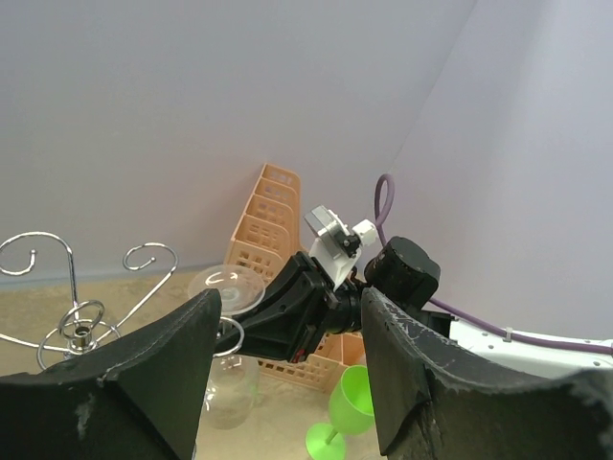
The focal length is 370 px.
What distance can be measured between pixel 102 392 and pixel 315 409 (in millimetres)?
691

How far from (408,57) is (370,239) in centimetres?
66.7

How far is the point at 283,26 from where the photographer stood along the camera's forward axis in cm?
65.8

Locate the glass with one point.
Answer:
[227,287]

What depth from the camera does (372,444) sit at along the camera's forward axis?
26.18 inches

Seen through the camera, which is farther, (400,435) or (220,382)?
(220,382)

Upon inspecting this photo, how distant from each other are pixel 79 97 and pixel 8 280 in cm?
36.8

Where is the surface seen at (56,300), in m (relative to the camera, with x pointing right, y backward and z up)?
(-0.464, -0.672, -0.122)

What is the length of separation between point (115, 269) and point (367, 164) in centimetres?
65.6

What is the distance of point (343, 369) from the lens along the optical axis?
2.234 ft

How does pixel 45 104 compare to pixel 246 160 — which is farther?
pixel 246 160

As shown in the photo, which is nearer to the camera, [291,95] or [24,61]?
[24,61]

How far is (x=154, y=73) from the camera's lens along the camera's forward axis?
59.8cm

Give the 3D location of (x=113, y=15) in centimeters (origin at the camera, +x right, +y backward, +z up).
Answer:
(-28.2, -52.4, 31.0)

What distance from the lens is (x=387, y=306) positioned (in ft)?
0.397

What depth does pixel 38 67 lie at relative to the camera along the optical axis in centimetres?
51.7

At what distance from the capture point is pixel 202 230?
2.777 ft

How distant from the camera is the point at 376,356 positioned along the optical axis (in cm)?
11.6
